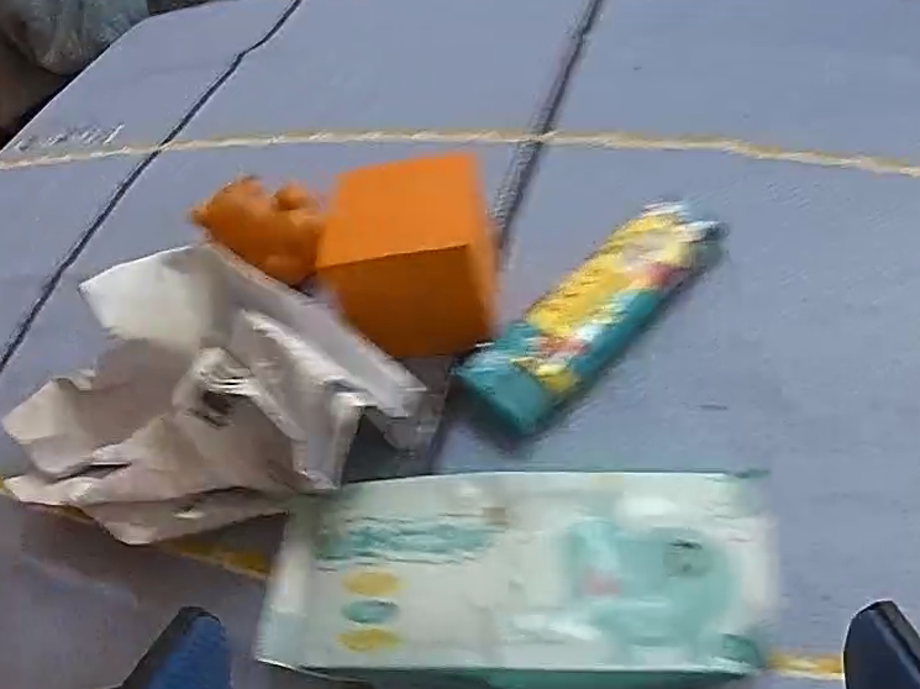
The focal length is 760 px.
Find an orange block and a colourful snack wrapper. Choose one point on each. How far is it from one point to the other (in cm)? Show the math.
Orange block: pixel (410, 263), depth: about 16.5 cm
Colourful snack wrapper: pixel (594, 314), depth: about 17.7 cm
Offset in the image plane: about 4.3 cm
Depth offset = 17.7 - 16.5 = 1.2 cm
Straight-line distance = sqrt(offset in the image plane^2 + depth offset^2) = sqrt(4.3^2 + 1.2^2) = 4.5 cm
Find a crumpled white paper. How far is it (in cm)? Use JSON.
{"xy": [200, 411], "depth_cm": 14.6}
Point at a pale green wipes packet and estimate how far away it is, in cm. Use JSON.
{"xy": [531, 572], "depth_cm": 13.6}
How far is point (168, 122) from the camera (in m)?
0.297
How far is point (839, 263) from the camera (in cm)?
19.1
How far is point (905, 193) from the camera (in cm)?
20.6
